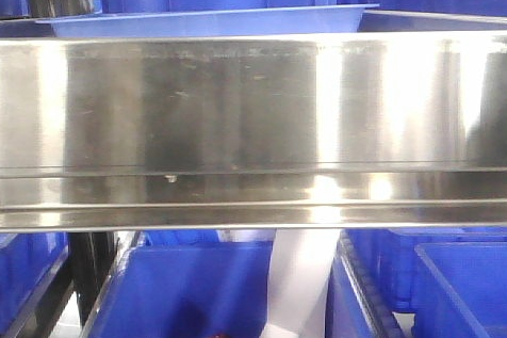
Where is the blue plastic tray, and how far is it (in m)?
(300, 20), 0.490 m
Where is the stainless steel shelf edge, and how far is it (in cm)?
(405, 118), 25.8 cm
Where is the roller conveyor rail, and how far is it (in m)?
(381, 323), 0.981 m
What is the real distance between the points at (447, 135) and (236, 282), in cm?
67.3
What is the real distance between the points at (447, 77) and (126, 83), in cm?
15.6
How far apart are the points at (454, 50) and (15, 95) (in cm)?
21.4
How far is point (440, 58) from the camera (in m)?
0.25
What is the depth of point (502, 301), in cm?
91.0
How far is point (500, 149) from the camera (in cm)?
26.2
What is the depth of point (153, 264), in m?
0.88
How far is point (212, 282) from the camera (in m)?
0.89
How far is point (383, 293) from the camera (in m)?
1.02
